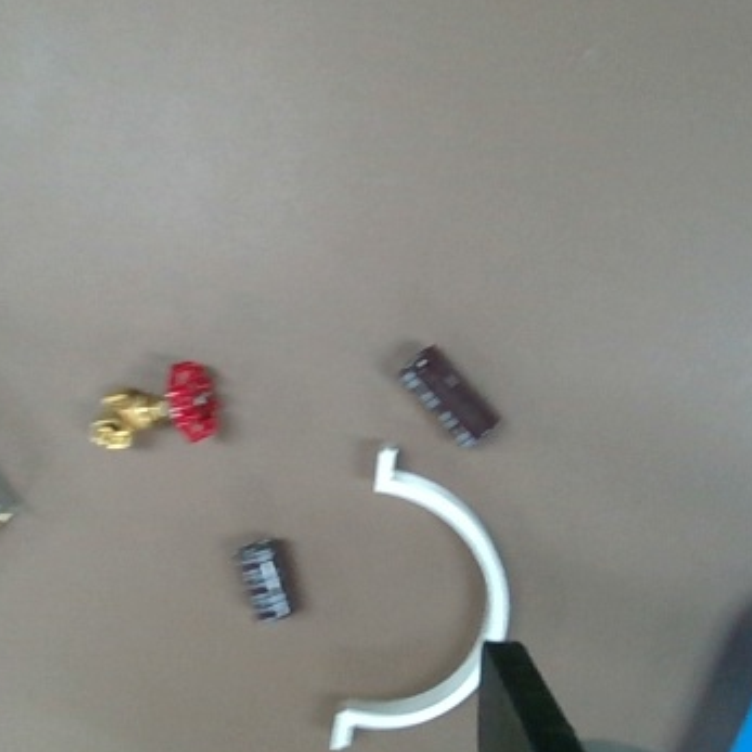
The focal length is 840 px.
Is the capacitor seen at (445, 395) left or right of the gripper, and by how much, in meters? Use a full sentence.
I need to move sideways to line up with the capacitor seen at (445, 395), and the move is 0.105 meters right.

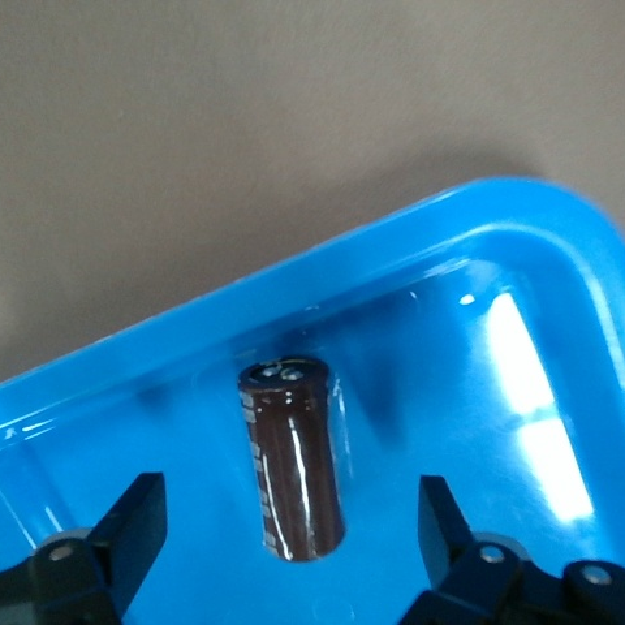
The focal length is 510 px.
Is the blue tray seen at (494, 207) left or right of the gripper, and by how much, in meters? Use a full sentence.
I need to move sideways to line up with the blue tray seen at (494, 207), and the move is 0.052 meters right.

